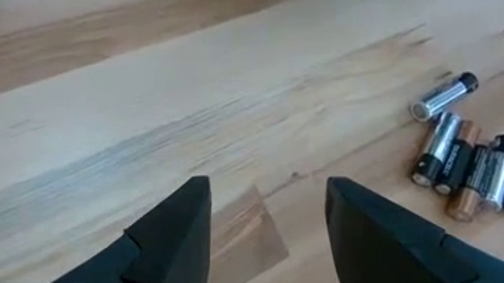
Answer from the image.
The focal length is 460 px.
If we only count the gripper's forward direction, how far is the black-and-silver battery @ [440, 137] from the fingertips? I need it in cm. 15.1 cm
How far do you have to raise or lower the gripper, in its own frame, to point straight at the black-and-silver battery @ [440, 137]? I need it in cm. 4.3 cm down
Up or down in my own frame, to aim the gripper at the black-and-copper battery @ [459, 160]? down
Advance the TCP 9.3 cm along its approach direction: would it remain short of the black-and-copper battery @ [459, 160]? yes
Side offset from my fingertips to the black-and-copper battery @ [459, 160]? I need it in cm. 12.7 cm to the right
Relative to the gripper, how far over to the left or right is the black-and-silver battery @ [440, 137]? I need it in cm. 11.6 cm to the right
